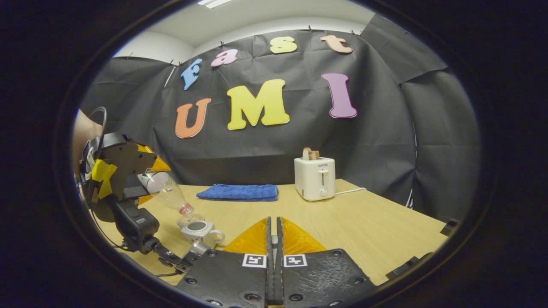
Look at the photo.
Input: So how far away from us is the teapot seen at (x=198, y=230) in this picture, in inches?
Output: 7.3 inches
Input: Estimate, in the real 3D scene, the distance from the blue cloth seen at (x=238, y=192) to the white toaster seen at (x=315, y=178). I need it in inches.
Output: 12.8 inches
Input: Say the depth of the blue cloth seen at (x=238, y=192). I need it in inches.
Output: 21.7 inches
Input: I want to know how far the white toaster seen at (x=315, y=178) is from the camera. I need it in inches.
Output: 17.6 inches
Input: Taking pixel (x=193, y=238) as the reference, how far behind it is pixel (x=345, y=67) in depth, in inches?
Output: 15.5 inches
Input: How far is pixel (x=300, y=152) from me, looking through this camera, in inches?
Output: 26.9 inches
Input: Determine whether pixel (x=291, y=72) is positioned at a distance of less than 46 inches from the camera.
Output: yes
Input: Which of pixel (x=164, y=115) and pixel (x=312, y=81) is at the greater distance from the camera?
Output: pixel (x=164, y=115)
